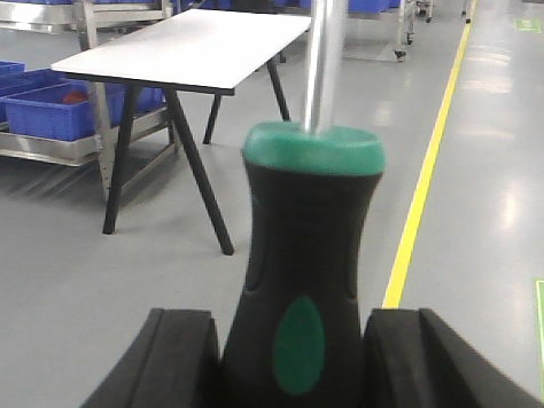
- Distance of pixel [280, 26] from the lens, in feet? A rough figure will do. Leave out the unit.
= 8
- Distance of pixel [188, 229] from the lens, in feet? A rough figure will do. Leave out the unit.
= 7
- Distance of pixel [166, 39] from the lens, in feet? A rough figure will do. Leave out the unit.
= 7
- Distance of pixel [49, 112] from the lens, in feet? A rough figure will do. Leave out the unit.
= 7
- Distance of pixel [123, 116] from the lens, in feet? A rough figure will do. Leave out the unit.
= 7
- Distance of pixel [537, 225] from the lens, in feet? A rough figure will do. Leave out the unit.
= 8
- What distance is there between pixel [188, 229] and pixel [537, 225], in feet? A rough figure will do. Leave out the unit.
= 5
